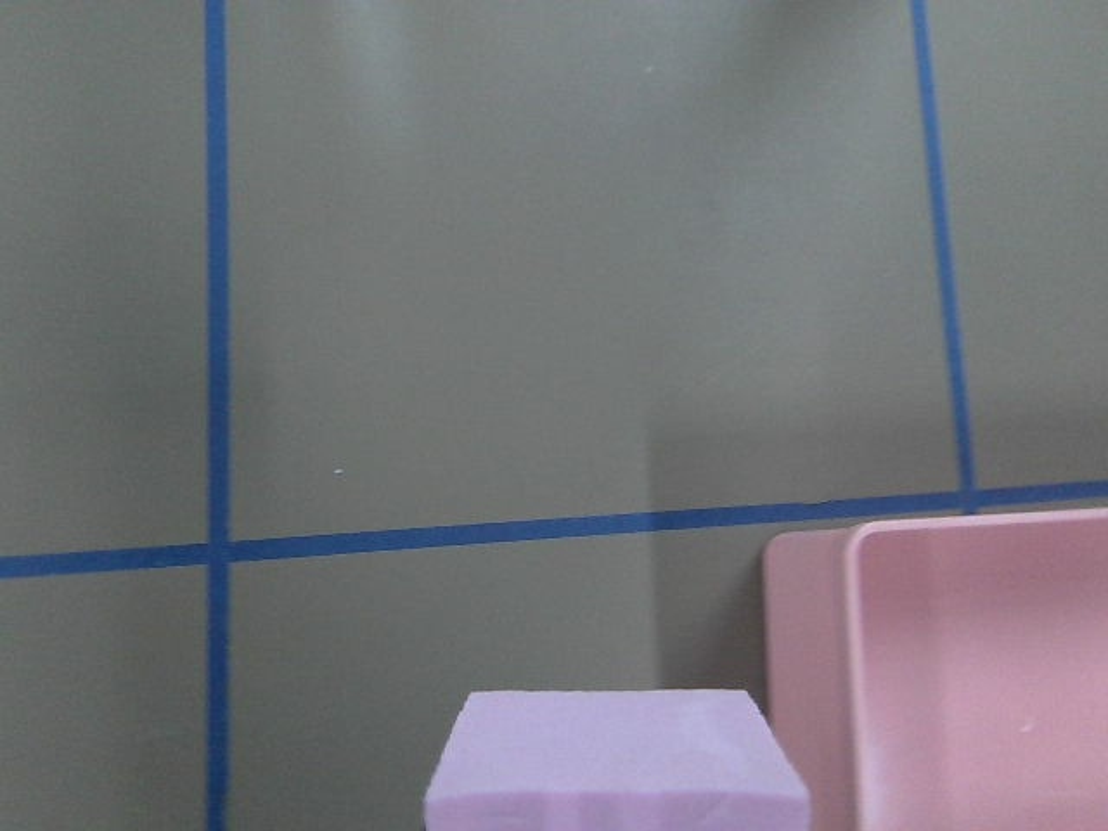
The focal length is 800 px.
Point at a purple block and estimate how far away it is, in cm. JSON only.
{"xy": [667, 760], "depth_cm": 11.9}
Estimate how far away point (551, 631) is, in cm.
39.3
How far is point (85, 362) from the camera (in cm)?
37.3
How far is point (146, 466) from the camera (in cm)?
37.3
